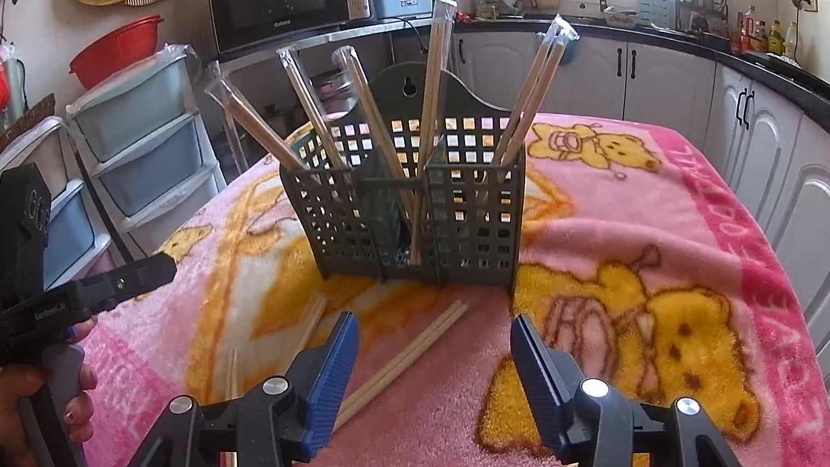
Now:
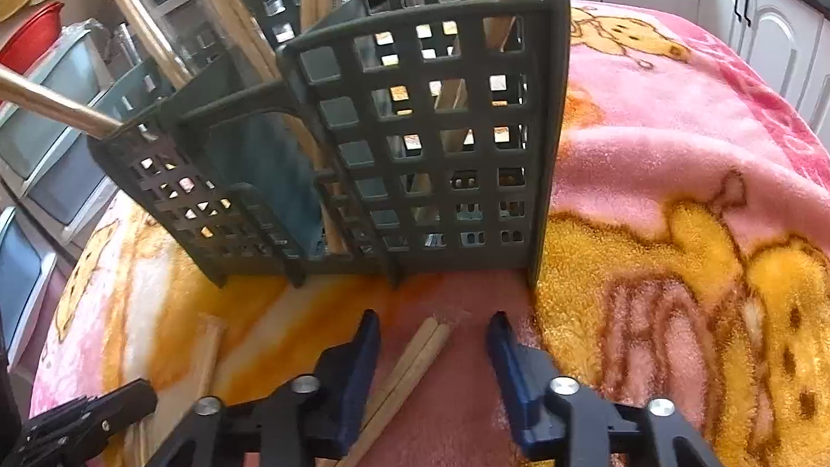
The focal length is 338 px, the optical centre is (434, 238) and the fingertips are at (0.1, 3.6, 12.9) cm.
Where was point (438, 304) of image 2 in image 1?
[462, 295]
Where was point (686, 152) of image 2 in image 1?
[619, 234]
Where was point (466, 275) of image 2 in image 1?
[478, 285]
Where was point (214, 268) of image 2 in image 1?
[324, 267]
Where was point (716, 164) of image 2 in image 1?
[639, 242]
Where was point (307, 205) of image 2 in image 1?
[394, 235]
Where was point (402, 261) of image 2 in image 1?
[447, 273]
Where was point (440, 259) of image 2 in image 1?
[466, 274]
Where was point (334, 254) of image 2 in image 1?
[412, 265]
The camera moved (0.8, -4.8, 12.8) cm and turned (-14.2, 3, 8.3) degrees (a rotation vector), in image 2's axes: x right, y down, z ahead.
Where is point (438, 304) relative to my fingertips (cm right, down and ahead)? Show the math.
Match in image 1: (462, 295)
Lens distortion: small
With the camera's turn undone = (462, 295) rotated by (14.2, -3, -8.3) degrees = (446, 208)
Shift in y = 208 - 304 = -96 px
Pixels from centre = 208 - 238 = -30 px
Depth = (focal length · move down - pixels from centre · move ahead) / shift = (338 · (-4.8) - (-30) · 12.8) / (-96) = (-1622.4 - (-384)) / (-96) = -1238.4 / (-96) = 12.9 cm
Right of the camera = (x - centre x) · depth / focal length = (438 - 434) · 12.9 / 338 = 0.2 cm
Down from the camera = (y - centre y) · depth / focal length = (304 - 238) · 12.9 / 338 = 2.5 cm
Offset = (right, down, depth) - fingertips = (0.2, 2.5, 12.9) - (0.1, 3.6, 12.9) = (0.1, -1.1, 0.0) cm
Between the fingers? maybe
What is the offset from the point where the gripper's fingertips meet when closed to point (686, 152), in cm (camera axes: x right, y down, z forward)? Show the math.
Match in image 1: (619, 234)
Lens distortion: too large to triangulate
Depth by eye ≈ 14.8 cm
Right of the camera ≈ 14.4 cm
Down from the camera ≈ -4.9 cm
Offset = (right, down, depth) - fingertips = (14.4, -4.9, 14.8) - (0.1, 3.6, 12.9) = (14.3, -8.5, 1.9) cm
Between the fingers? no
